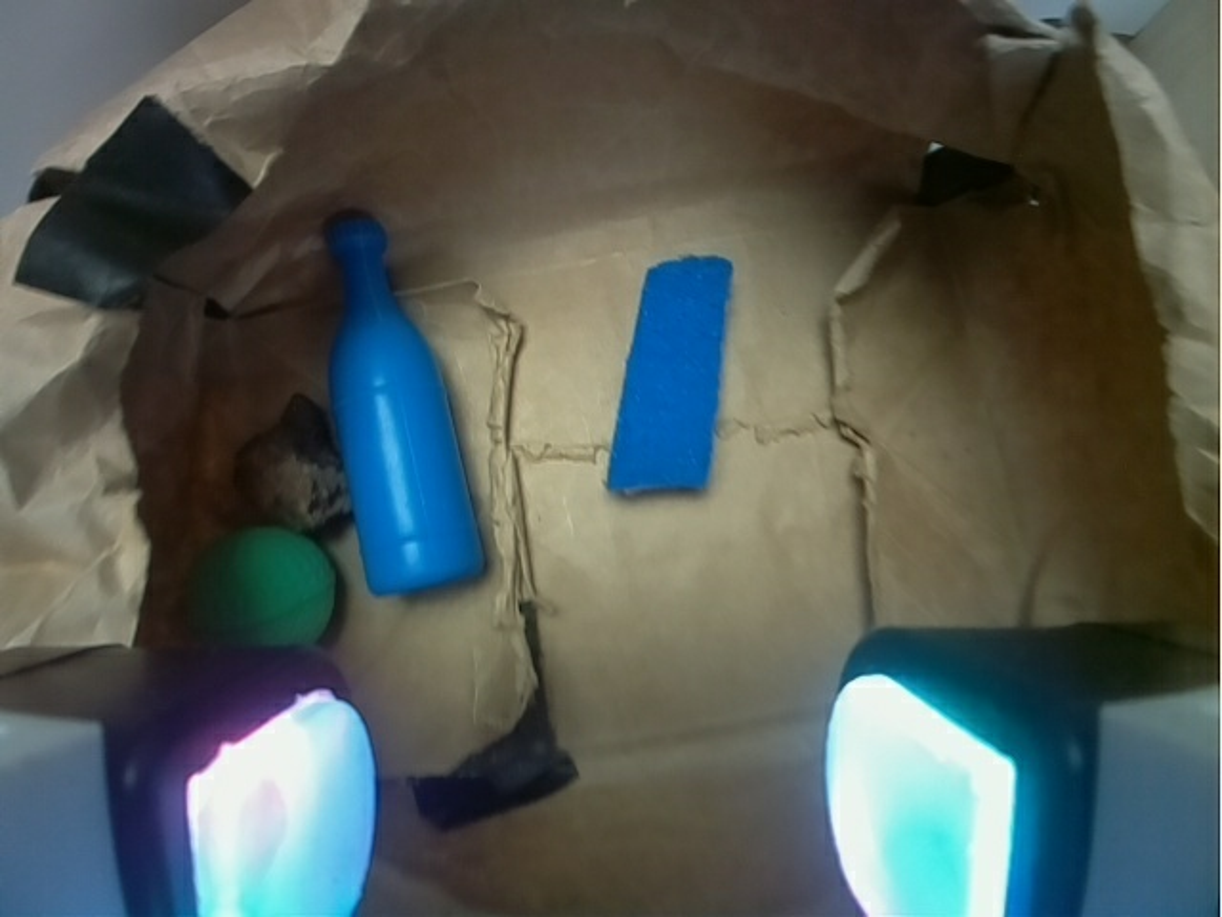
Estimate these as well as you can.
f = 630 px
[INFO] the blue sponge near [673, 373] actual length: 6.9 centimetres.
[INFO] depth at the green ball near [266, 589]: 16.6 centimetres.
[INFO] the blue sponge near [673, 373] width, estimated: 2.7 centimetres.
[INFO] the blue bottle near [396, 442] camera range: 16.9 centimetres.
